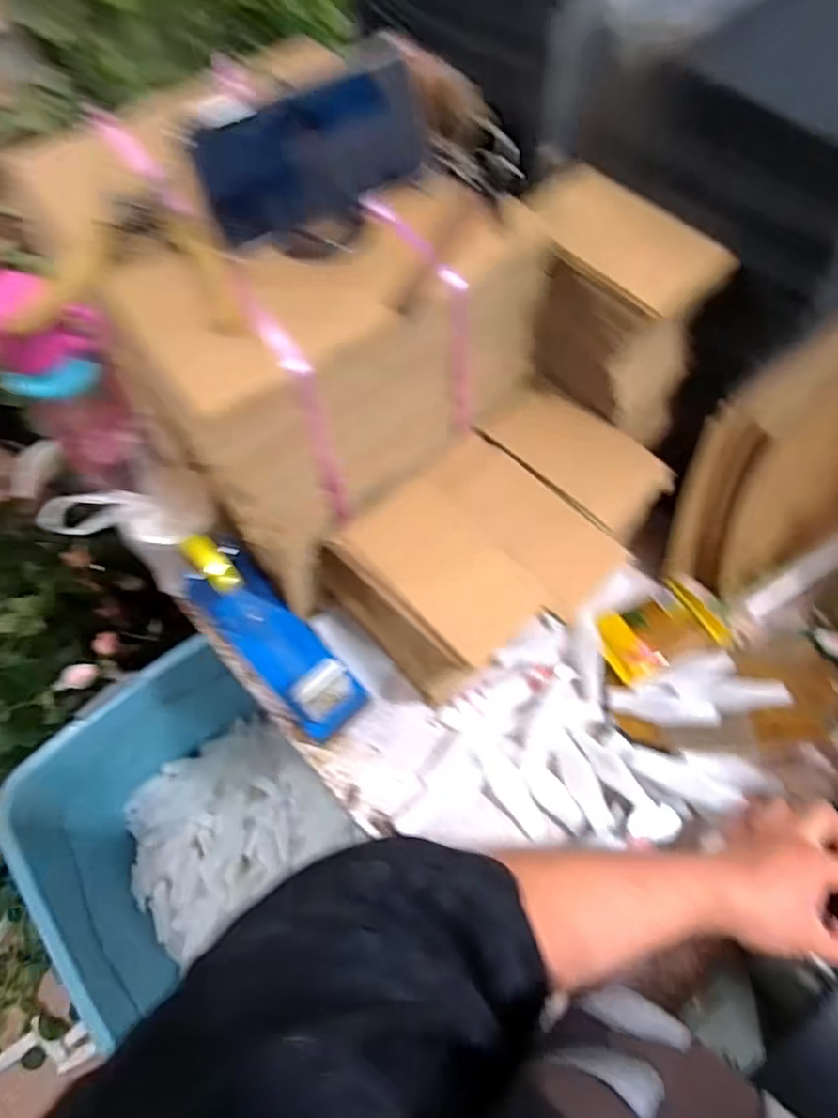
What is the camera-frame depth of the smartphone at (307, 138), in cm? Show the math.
Opposite edges: (203, 196), (423, 116)
True size across the line of sight ≈ 15.4 cm
Size in the image = √((423 - 203)² + (196 - 116)²) = 234 px
Focal length ≈ 630 px
Distance from the camera = focal length × true size / size in the image = 630 × 15.4 / 234 = 41.5 cm
